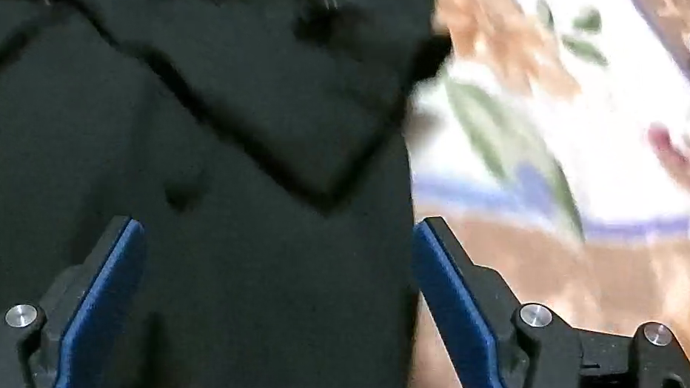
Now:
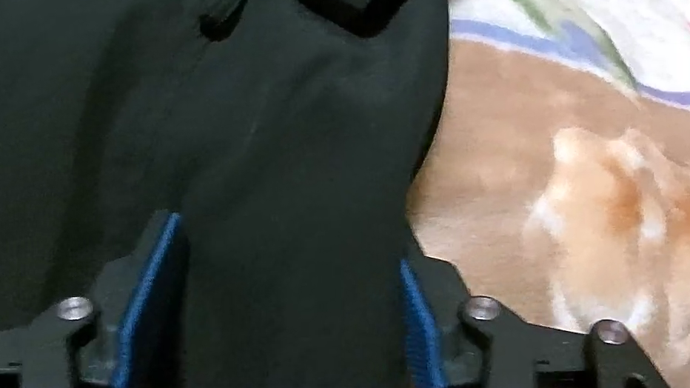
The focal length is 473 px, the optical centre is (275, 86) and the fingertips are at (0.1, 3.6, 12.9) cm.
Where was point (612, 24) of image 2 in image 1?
[567, 151]
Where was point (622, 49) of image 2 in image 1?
[573, 184]
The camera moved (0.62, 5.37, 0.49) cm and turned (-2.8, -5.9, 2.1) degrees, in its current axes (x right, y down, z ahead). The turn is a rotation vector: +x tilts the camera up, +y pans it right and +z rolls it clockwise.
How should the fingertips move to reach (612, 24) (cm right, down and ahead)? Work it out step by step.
In image 1: (567, 151)
Lens distortion: too large to triangulate
Depth: about 19.8 cm
Right of the camera: about 17.5 cm
Down from the camera: about -3.2 cm
Offset = (right, down, depth) - fingertips = (17.5, -3.2, 19.8) - (0.1, 3.6, 12.9) = (17.4, -6.8, 6.9) cm
Between the fingers? no
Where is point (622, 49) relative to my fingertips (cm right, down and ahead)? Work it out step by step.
In image 1: (573, 184)
Lens distortion: too large to triangulate
Depth: about 17.9 cm
Right of the camera: about 16.4 cm
Down from the camera: about -1.7 cm
Offset = (right, down, depth) - fingertips = (16.4, -1.7, 17.9) - (0.1, 3.6, 12.9) = (16.3, -5.3, 5.0) cm
Between the fingers? no
